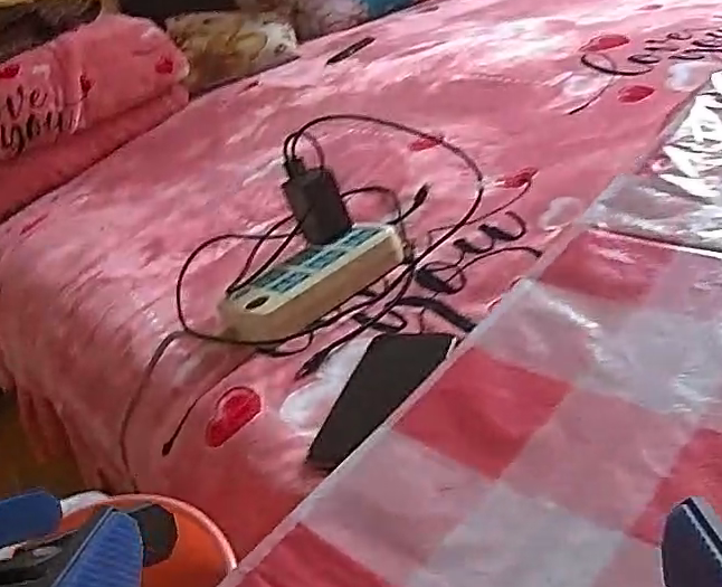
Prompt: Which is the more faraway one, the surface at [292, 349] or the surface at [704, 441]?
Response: The surface at [292, 349].

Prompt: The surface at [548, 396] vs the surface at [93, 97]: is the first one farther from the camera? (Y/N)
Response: N.

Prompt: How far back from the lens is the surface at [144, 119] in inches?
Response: About 63.3 inches.

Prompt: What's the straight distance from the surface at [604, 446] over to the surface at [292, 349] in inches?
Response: About 13.5 inches.

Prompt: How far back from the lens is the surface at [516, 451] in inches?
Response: About 10.0 inches.

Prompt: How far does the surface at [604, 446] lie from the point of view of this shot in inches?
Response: About 9.5 inches.

